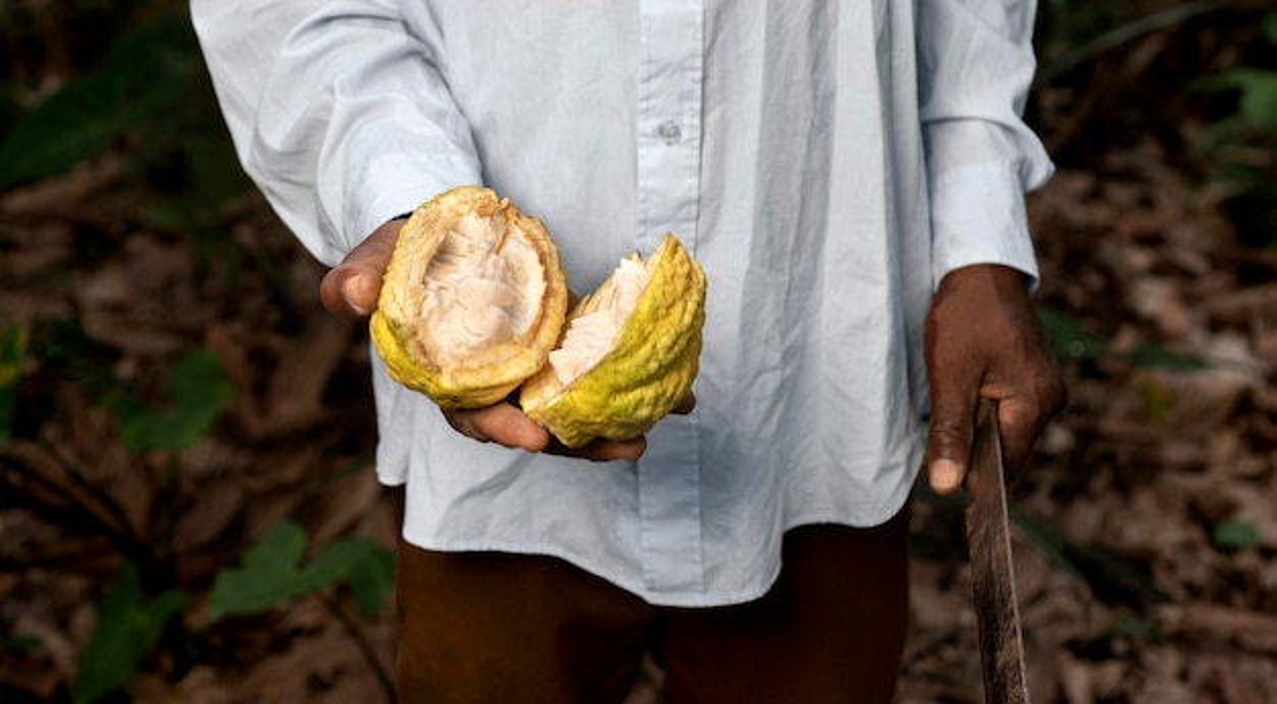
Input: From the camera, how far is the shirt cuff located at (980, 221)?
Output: Approx. 968 millimetres
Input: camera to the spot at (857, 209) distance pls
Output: Approx. 929 millimetres
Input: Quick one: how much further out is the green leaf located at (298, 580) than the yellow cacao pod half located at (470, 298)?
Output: Approx. 431 millimetres
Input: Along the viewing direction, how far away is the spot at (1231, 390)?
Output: Approx. 1666 millimetres
